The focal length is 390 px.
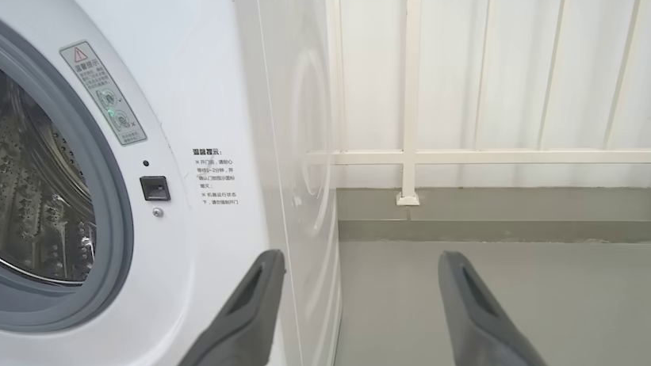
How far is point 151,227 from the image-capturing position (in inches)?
13.91

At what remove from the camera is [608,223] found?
1.05 m

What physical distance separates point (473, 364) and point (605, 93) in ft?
4.49

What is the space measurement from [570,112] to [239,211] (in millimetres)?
1209

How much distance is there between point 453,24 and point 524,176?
546 millimetres

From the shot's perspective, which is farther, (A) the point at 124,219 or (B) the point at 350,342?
(B) the point at 350,342

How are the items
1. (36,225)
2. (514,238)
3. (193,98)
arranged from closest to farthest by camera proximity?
(193,98) < (36,225) < (514,238)

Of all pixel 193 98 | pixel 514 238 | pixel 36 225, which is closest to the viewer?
pixel 193 98

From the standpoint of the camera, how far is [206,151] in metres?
0.30

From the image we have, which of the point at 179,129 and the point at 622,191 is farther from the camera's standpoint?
the point at 622,191

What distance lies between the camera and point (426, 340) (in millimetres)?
764

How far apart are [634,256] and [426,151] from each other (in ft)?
2.12

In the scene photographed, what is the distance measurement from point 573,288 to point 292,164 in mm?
839

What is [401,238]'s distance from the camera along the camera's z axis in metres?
1.16

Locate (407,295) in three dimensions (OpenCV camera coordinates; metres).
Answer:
(0.196, 0.273, 0.906)

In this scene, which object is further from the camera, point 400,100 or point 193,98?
point 400,100

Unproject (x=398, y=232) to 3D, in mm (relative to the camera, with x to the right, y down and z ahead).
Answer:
(219, 150, 1156)

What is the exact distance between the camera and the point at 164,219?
348mm

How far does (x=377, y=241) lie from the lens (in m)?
1.16

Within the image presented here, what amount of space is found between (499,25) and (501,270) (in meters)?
0.69

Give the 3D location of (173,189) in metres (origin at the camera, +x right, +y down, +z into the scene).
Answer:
(-0.128, 0.007, 0.336)

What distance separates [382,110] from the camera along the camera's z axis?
1230 millimetres

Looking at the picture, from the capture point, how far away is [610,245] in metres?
1.04
